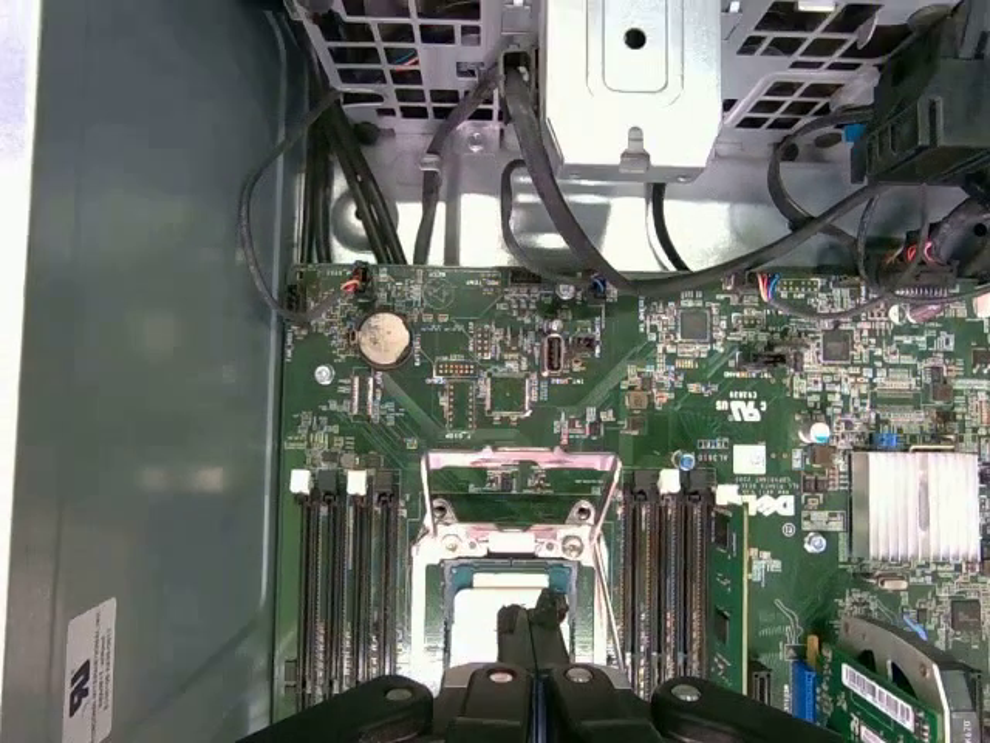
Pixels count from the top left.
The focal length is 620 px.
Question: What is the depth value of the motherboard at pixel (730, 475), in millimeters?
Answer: 245 mm or so.

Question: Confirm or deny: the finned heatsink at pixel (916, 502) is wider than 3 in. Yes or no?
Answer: No.

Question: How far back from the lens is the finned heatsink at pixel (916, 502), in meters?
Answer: It's 0.237 m away.

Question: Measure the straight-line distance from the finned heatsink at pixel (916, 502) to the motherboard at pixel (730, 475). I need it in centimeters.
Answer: Close to 7.1 cm.

